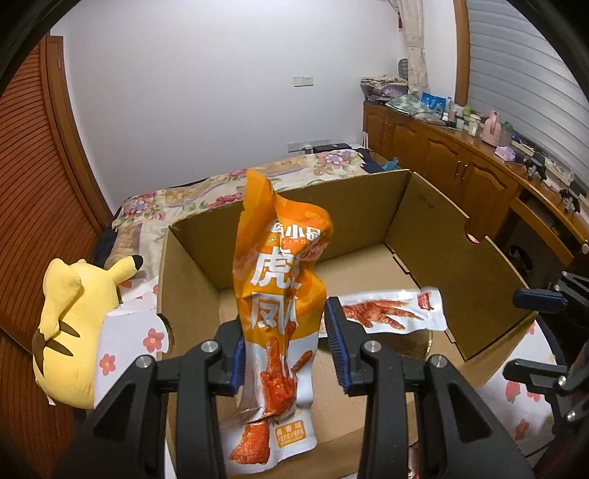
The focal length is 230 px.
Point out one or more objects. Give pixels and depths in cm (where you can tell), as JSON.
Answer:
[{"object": "yellow plush toy", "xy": [77, 324]}, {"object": "open cardboard box", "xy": [434, 221], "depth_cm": 23.6}, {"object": "white chicken-feet packet", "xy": [390, 311]}, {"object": "orange chicken-feet snack bag", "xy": [279, 294], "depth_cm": 9.5}]

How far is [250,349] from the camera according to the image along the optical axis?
3.48 inches

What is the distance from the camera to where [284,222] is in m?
0.111

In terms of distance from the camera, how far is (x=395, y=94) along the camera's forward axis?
144.5cm

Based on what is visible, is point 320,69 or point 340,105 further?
point 340,105

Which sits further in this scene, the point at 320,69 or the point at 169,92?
the point at 320,69

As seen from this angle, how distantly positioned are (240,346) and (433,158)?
1624 millimetres

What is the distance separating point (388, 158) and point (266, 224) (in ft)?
6.452

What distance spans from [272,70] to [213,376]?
1927mm

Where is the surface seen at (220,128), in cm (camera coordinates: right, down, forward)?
(-58.5, -93.7, 158.7)

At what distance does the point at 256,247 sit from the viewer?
0.098 m

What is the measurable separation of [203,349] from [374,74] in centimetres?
233.1

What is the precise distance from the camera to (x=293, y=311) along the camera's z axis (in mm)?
108

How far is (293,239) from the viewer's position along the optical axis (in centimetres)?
10.7

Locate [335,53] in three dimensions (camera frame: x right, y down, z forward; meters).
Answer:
(0.361, -1.603, 1.368)

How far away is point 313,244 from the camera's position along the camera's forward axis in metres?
0.116

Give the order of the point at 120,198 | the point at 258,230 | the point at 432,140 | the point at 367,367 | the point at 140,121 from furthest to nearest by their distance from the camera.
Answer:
the point at 120,198 > the point at 140,121 > the point at 432,140 > the point at 258,230 > the point at 367,367

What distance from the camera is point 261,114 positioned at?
5.300 feet
